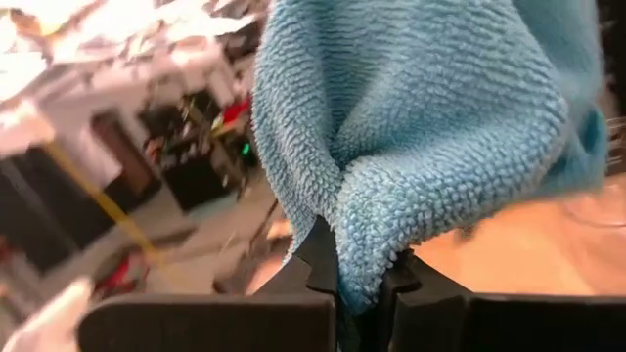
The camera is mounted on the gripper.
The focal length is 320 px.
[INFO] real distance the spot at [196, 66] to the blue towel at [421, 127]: 492.7 centimetres
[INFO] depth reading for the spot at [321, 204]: 9.9 centimetres
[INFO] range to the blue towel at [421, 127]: 9.7 centimetres
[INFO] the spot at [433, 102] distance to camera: 9.4 centimetres
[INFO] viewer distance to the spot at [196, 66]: 443.8 centimetres
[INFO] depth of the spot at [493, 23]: 8.6 centimetres
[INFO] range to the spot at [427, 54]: 9.2 centimetres
